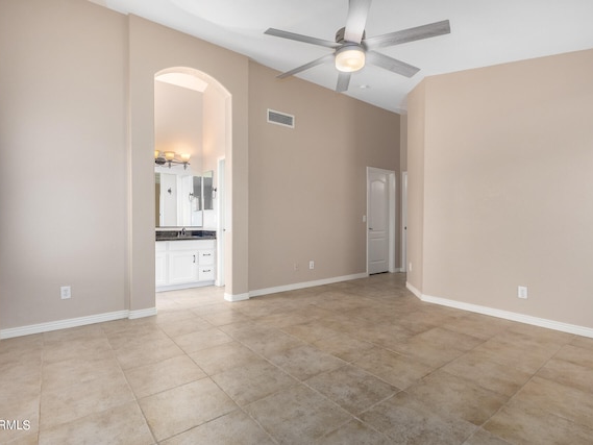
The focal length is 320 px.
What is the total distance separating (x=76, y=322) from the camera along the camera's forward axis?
327 centimetres

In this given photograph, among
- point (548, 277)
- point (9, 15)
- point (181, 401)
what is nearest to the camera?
point (181, 401)

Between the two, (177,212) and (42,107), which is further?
(177,212)

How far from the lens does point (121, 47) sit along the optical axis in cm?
345

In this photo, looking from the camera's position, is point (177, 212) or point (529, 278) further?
point (177, 212)

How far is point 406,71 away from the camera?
3.24m

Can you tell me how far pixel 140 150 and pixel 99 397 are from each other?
245 cm

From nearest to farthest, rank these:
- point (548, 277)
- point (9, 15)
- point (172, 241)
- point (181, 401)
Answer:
point (181, 401), point (9, 15), point (548, 277), point (172, 241)

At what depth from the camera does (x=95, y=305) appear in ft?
11.1

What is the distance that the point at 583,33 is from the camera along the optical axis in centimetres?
318

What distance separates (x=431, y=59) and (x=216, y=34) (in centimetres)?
265

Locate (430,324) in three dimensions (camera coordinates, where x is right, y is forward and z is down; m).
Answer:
(1.47, 3.54, 1.12)

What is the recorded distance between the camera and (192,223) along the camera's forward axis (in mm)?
5681

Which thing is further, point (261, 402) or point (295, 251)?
point (295, 251)

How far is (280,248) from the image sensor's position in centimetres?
490

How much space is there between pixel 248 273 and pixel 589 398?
3.56 m

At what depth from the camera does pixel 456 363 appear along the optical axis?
2.61 metres

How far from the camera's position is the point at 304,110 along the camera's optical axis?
5136 mm

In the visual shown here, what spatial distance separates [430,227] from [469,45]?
2.21 meters

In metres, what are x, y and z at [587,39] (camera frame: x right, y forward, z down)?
(2.88, 3.24, -1.82)

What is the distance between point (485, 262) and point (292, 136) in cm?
318

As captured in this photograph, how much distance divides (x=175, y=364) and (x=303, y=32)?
355 cm

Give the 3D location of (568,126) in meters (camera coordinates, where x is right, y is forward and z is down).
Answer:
(2.87, 3.44, -1.01)
